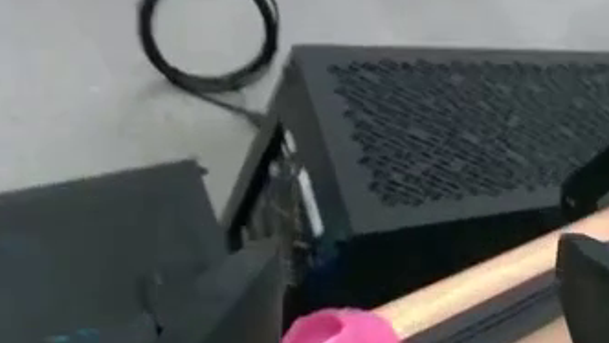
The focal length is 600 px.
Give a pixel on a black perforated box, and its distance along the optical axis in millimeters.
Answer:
[483, 136], 678 millimeters

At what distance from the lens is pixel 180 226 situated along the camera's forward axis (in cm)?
60.6

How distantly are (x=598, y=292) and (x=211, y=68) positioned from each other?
4.195 feet

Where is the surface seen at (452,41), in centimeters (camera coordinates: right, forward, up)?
(42.0, 163.9, 36.9)

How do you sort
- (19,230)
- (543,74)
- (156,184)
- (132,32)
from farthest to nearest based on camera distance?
(132,32), (543,74), (156,184), (19,230)

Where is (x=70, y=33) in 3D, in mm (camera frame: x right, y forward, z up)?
(-481, 1279, 287)

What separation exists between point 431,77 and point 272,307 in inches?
25.23

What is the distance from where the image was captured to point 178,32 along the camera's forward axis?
4.420 ft

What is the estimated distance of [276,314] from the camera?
98 mm

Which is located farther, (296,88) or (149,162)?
(149,162)

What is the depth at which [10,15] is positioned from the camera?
126.0cm

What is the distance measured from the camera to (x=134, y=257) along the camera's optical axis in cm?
57.9

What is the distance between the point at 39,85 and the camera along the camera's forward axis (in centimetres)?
119.9

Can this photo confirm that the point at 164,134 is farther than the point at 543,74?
Yes

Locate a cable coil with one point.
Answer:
(211, 22)

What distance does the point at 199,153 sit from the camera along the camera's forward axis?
1223 millimetres

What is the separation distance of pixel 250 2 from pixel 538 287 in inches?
51.76

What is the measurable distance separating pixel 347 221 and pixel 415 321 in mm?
346

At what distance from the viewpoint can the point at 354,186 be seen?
0.591 metres
